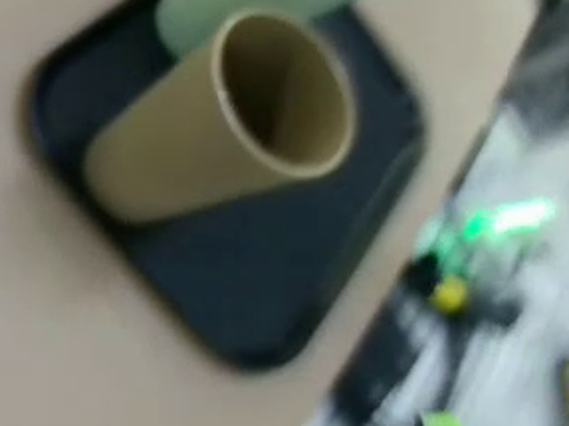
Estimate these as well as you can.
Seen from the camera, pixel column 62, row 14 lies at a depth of 446 millimeters.
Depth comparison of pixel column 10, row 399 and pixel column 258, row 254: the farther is pixel column 258, row 254.
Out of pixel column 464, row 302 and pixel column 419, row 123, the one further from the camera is pixel column 464, row 302.
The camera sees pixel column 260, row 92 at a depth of 397 millimeters.
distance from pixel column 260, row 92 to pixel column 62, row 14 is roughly 153 millimeters
